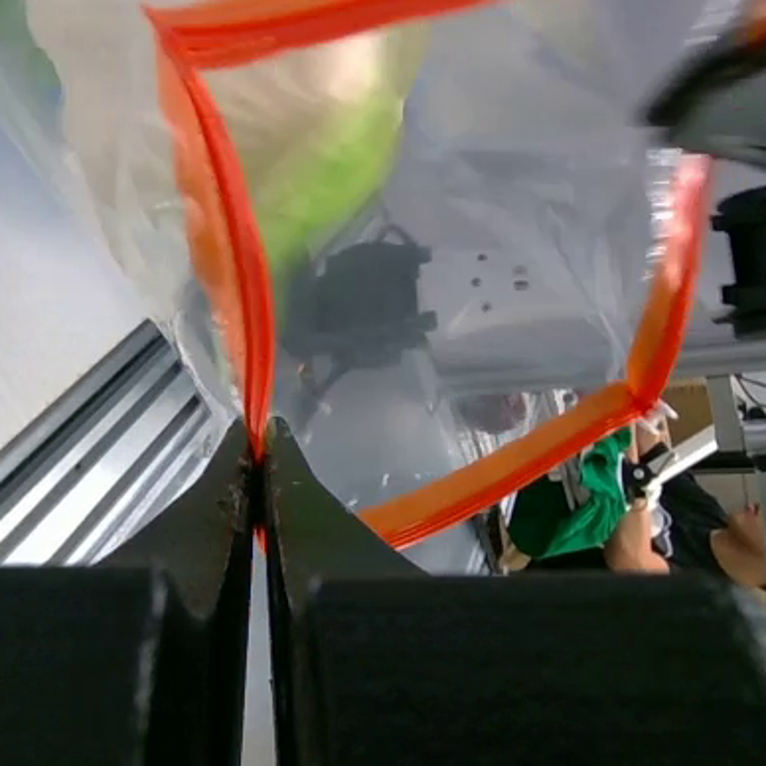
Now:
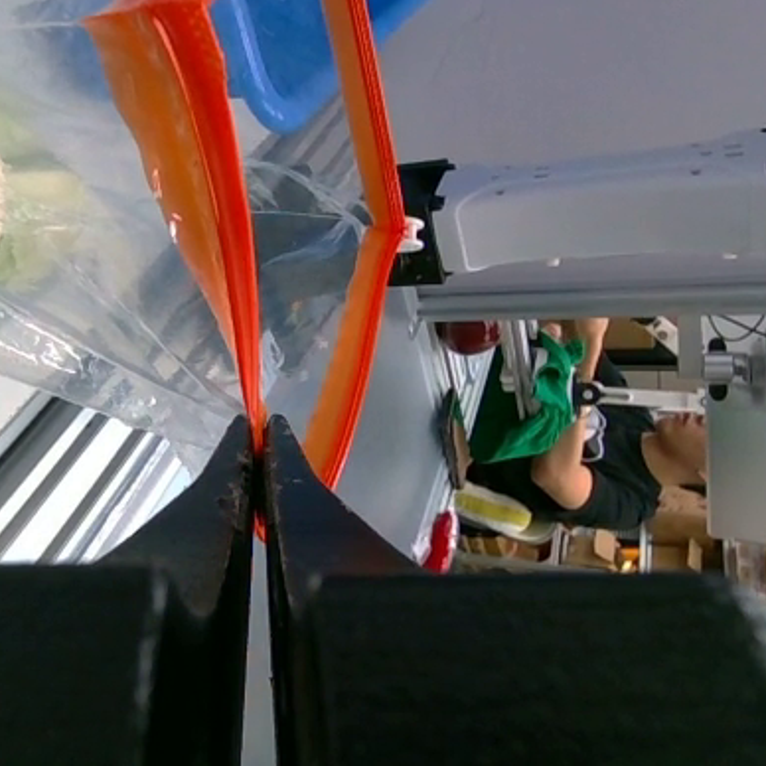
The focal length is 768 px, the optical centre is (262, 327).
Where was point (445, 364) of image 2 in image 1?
[473, 445]
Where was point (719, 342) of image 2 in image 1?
[758, 411]
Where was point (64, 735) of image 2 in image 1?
on the gripper
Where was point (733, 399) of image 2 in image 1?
out of view
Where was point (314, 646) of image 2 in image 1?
on the gripper
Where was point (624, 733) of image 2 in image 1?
on the gripper
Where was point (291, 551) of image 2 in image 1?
on the gripper
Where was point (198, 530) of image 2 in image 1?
on the gripper
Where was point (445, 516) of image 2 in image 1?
hidden
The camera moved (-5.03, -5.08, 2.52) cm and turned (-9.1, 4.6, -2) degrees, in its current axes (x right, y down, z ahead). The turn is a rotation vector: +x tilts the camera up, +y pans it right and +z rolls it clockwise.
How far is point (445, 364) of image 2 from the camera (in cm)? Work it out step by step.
Same point in image 1: (473, 445)
Lens distortion: small
With the camera's turn undone = (473, 445) rotated by (9.1, -4.6, 2) degrees = (404, 327)
Disparity in x = 404 - 445 = -41 px
Pixels from centre = 404 - 262 = 142 px
Depth = (focal length * move right - pixels from centre * move ahead) / disparity = (768 * (-5.03) - 142 * 2.52) / (-41) = (-3863.04 - 357.84) / (-41) = -4220.88 / (-41) = 102.9 cm
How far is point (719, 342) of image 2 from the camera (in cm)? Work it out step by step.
Same point in image 1: (758, 411)
Lens distortion: too large to triangulate
Estimated depth ≈ 99.7 cm
